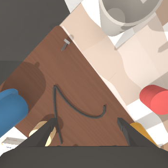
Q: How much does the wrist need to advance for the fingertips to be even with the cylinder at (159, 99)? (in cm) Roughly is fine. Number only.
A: 6
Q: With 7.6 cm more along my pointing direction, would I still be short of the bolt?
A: Yes.
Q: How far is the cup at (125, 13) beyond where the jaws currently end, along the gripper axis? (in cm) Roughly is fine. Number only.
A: 10
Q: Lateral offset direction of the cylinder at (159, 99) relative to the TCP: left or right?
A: right
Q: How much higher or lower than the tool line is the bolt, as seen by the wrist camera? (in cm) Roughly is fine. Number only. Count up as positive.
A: 10
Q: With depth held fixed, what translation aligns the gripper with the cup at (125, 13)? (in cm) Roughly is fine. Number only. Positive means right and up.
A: (7, 15)
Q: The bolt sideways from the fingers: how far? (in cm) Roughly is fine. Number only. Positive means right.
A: -4
